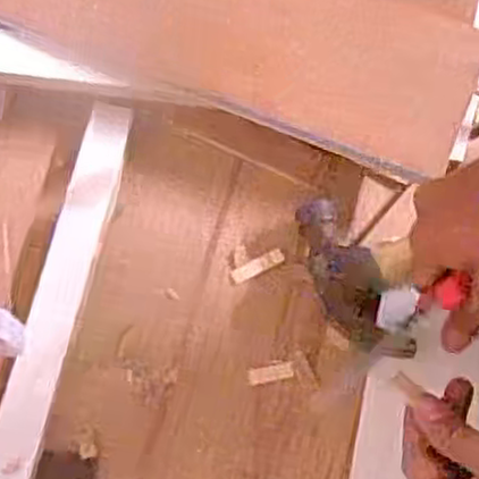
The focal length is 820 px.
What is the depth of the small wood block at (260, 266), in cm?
61.8
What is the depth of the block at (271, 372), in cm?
59.6
